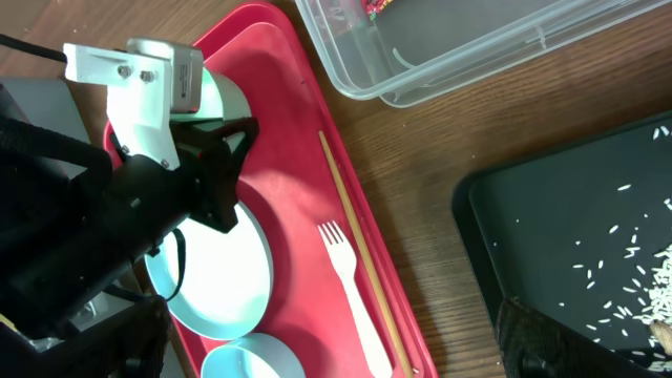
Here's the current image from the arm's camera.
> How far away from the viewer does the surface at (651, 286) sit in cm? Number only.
22.5
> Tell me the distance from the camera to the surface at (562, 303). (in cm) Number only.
25.0
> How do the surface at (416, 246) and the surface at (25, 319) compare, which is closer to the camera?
surface at (25, 319)
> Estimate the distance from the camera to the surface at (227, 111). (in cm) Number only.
28.6
